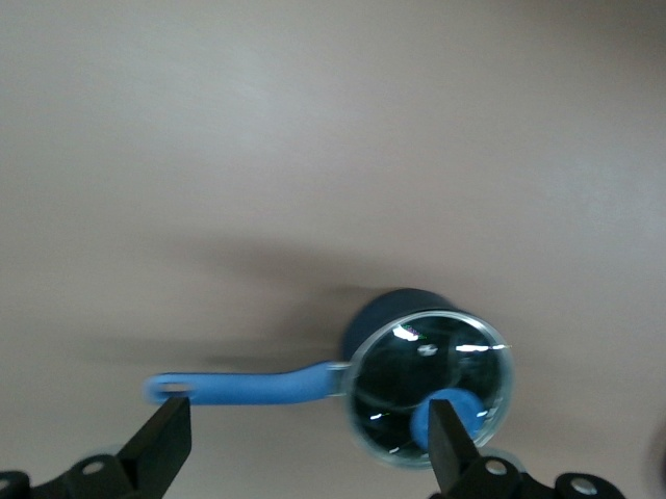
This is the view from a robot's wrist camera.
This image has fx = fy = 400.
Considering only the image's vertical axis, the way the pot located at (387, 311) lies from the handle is up.
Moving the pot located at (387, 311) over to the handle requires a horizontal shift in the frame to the left.
